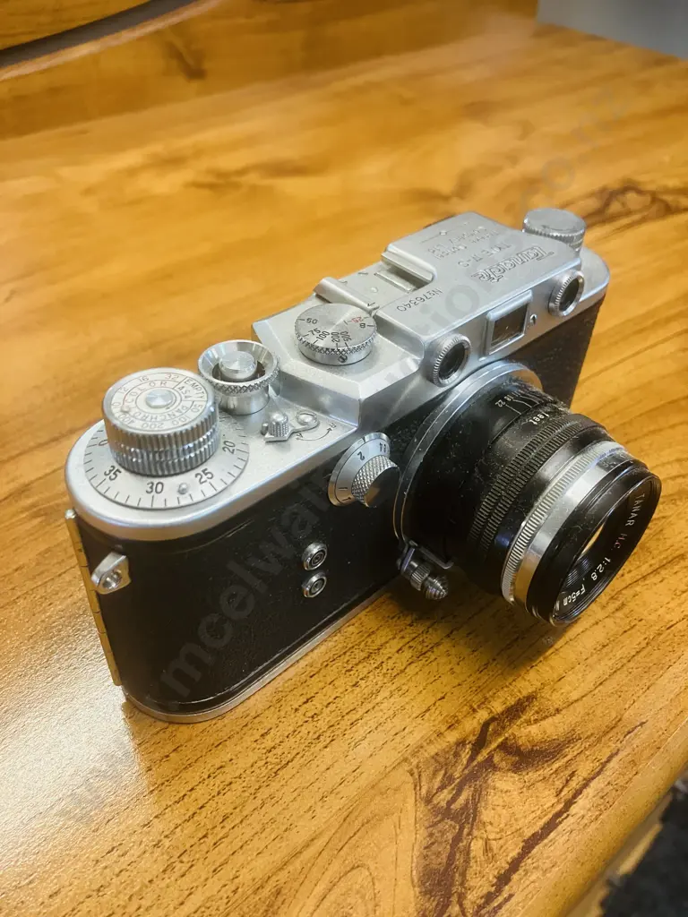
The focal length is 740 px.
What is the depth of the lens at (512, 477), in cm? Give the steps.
Opposite edges: (422, 428), (615, 576)
True size ~ 4.9 cm
Size in pixels = sqrt((615 - 422)**2 + (576 - 428)**2) = 243 px
Distance = focal length * true size / size in pixels = 740 * 4.9 / 243 = 14.9 cm
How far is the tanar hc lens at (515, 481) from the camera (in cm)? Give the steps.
Opposite edges: (436, 434), (618, 573)
True size ~ 4.6 cm
Size in pixels = sqrt((618 - 436)**2 + (573 - 434)**2) = 229 px
Distance = focal length * true size / size in pixels = 740 * 4.6 / 229 = 14.9 cm
